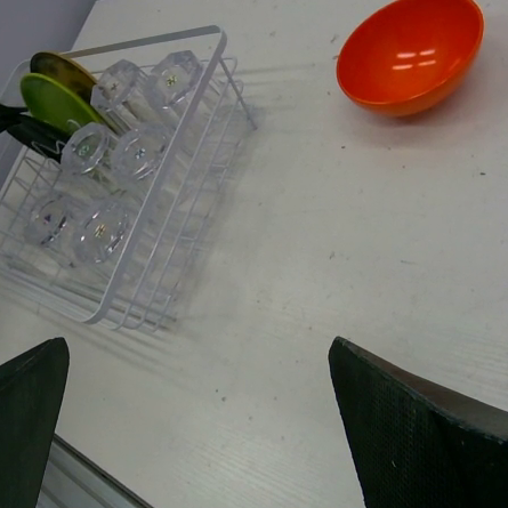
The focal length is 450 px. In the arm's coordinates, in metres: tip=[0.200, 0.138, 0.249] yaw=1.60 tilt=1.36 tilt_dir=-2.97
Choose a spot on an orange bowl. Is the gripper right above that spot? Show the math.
Orange bowl: pixel (412, 53)
Where the gripper would land: (379, 417)
Error right in the image ≈ 0.086 m
Error up in the image ≈ 0.302 m
Image right, in the arm's axes = (cos(yaw), sin(yaw)) = (cos(1.60), sin(1.60)) = (-0.029, 1.000)
Image up, in the arm's axes = (-sin(yaw), cos(yaw)) = (-1.000, -0.029)
Move = error right × image right + error up × image up = 0.086 × (-0.029, 1.000) + 0.302 × (-1.000, -0.029) = (-0.304, 0.077) m
Goal = tip + move = (0.200, 0.138) + (-0.304, 0.077) = (-0.104, 0.215) m
Distance to move = √((-0.304)² + 0.077²) = 0.314 m
Lined up (within 0.02 m)? 0.314 ≥ 0.02, so no
